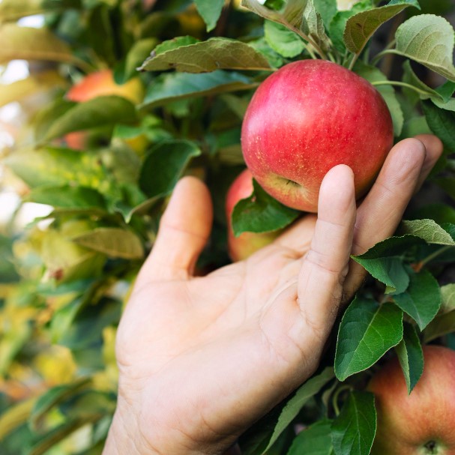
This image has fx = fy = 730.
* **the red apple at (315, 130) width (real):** 70 mm
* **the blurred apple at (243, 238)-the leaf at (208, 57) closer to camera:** The leaf
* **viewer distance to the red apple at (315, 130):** 335 mm
